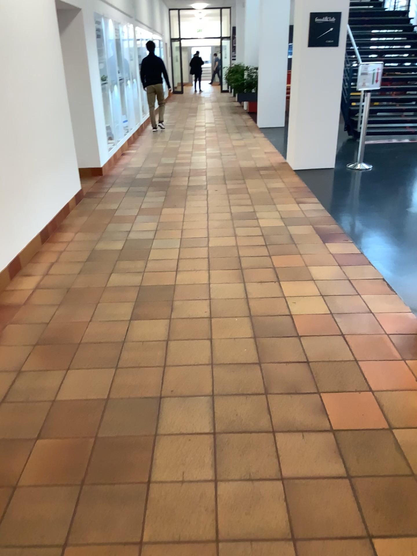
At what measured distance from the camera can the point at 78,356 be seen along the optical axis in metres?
2.53

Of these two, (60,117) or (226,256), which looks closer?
(226,256)

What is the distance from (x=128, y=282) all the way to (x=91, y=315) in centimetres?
50

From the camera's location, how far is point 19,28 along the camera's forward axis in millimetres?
3676

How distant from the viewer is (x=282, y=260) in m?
3.67

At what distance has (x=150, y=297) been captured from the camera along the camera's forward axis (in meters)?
3.14

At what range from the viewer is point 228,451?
1.87 meters

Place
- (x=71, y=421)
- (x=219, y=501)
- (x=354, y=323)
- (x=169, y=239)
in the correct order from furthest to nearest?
1. (x=169, y=239)
2. (x=354, y=323)
3. (x=71, y=421)
4. (x=219, y=501)

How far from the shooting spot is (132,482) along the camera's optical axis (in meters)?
1.75

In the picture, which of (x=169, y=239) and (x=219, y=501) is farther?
(x=169, y=239)

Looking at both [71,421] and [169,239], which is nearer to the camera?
[71,421]

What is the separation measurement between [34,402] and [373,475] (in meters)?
1.53

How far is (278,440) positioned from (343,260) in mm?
2066

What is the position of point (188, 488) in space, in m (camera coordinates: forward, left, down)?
(1.71, 0.07, 0.80)

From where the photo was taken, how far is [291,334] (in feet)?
8.81

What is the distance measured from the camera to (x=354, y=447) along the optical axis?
6.17ft

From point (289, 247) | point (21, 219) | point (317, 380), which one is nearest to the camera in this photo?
point (317, 380)

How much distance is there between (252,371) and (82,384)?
2.81 feet

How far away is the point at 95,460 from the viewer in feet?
6.08

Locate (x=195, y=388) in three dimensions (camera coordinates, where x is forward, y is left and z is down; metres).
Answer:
(2.26, 0.06, 0.57)

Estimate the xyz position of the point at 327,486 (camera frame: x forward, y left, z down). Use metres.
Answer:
(1.71, -0.45, 0.80)

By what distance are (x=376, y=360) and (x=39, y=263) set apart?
104 inches

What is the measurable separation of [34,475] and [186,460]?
1.94 feet
